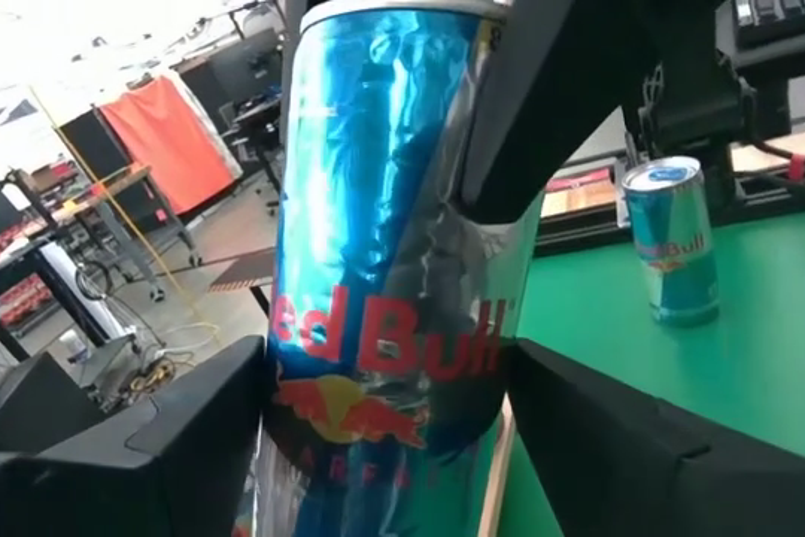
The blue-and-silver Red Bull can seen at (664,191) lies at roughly 0.354 m from the camera.
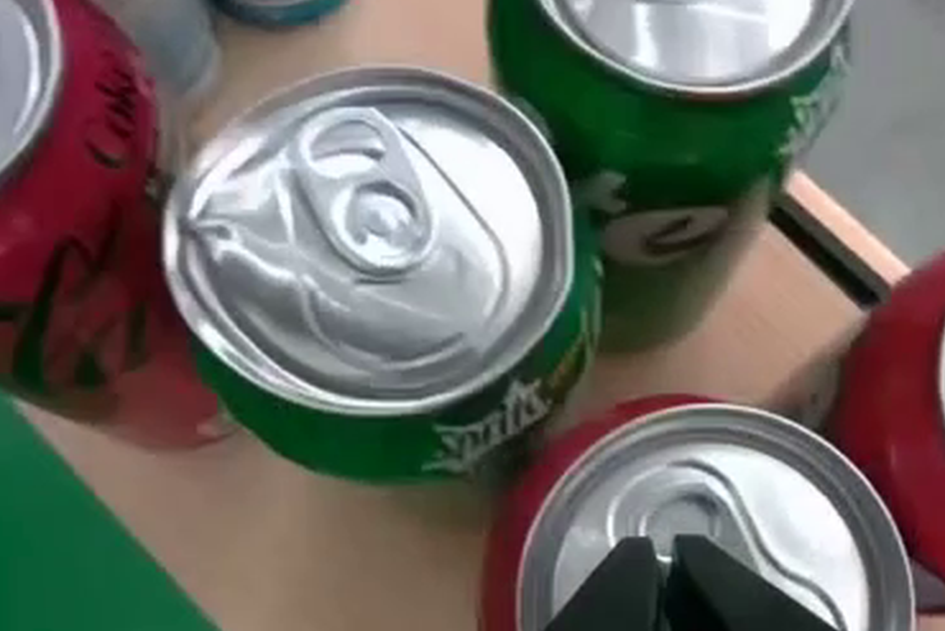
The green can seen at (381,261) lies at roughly 0.112 m from the camera.
